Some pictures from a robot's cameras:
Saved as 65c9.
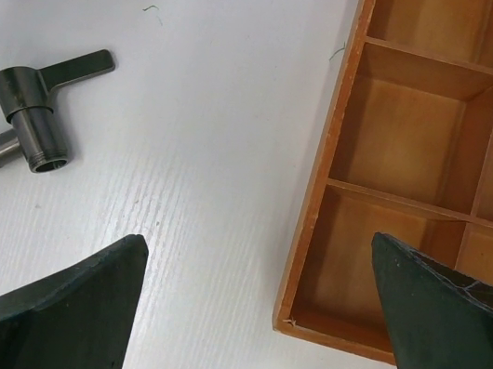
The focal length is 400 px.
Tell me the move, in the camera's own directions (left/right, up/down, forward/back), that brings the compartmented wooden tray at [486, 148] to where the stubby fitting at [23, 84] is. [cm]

27.8 centimetres to the left, 4.5 centimetres up, 3.2 centimetres forward

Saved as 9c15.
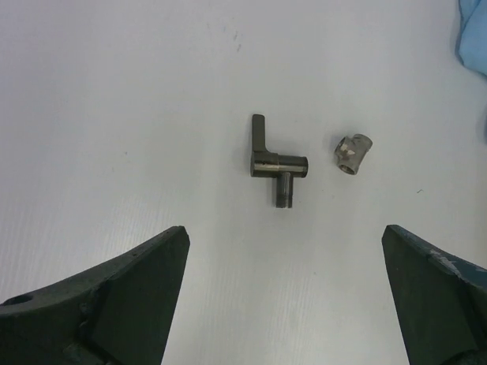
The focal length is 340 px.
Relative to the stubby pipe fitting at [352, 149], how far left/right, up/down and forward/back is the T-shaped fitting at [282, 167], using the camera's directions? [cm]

8.4 centimetres to the left, 2.4 centimetres down, 2.2 centimetres back

